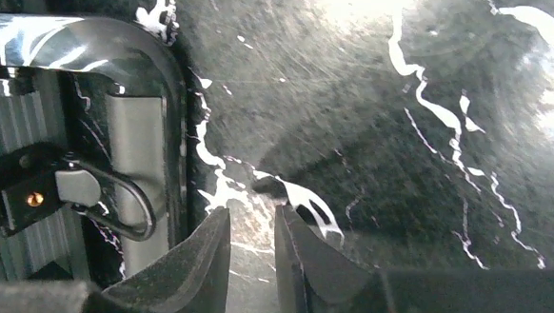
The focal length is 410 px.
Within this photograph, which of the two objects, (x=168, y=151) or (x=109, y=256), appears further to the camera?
(x=109, y=256)

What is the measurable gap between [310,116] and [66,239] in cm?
13.2

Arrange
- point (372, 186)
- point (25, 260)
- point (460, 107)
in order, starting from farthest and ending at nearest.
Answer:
point (25, 260)
point (372, 186)
point (460, 107)

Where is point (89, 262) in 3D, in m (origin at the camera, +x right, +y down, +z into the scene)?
(-0.103, 0.058, 0.222)

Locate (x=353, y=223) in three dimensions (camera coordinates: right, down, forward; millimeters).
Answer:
(26, 23, 143)

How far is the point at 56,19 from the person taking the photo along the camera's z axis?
0.126 meters

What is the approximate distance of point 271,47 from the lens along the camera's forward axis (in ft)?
0.433

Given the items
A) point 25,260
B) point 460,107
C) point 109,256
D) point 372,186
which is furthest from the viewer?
point 109,256

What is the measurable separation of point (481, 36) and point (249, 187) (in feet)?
0.297

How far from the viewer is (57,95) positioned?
16.5cm

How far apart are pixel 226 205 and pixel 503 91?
0.104m

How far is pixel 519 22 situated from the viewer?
102mm

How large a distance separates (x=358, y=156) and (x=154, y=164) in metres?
0.072

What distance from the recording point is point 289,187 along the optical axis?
0.490ft

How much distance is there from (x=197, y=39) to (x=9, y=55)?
0.061m

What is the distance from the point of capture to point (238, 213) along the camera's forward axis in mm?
165

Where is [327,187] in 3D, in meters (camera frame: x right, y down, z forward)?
(0.017, 0.011, 0.142)

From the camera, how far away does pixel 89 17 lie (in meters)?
0.128

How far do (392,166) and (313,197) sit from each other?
0.100 feet

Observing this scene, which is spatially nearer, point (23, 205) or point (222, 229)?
point (222, 229)

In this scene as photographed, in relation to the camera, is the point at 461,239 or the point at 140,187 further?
the point at 140,187

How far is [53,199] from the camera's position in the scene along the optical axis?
0.535ft

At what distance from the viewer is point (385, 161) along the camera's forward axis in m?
0.130
